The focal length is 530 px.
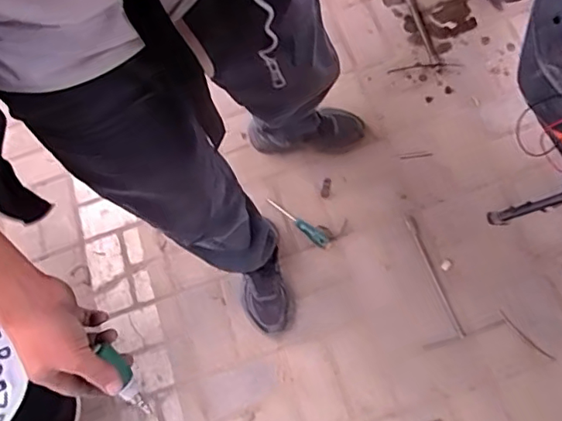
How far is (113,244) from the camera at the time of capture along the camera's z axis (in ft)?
4.373

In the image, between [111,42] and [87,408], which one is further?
[87,408]

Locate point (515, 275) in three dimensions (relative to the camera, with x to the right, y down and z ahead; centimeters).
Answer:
(50.6, 13.9, 114.7)

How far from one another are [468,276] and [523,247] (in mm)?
135

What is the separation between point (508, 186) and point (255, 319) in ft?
2.099

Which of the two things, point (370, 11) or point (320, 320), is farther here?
point (370, 11)

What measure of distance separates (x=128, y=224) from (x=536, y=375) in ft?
3.243

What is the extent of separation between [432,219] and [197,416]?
68.3 cm

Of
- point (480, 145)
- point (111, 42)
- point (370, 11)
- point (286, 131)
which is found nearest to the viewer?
point (111, 42)

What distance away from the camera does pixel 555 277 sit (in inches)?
44.44

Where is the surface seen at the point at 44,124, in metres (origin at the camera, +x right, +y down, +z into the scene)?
(-0.261, -0.095, 0.589)

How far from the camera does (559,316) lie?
3.634 feet

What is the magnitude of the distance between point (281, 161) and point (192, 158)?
0.589 m

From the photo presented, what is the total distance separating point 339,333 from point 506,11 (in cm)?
90.2

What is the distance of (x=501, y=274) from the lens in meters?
1.153

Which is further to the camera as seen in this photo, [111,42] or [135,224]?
[135,224]

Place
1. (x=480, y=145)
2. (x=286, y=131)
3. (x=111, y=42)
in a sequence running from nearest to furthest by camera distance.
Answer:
1. (x=111, y=42)
2. (x=286, y=131)
3. (x=480, y=145)

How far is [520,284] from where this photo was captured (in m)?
1.139

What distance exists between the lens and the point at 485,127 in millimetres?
1248

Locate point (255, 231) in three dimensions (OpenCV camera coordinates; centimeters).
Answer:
(-5.2, 4.1, 107.6)

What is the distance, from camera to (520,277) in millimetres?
1144

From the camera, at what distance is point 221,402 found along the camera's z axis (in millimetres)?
1165

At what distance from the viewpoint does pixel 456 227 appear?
119.7 cm
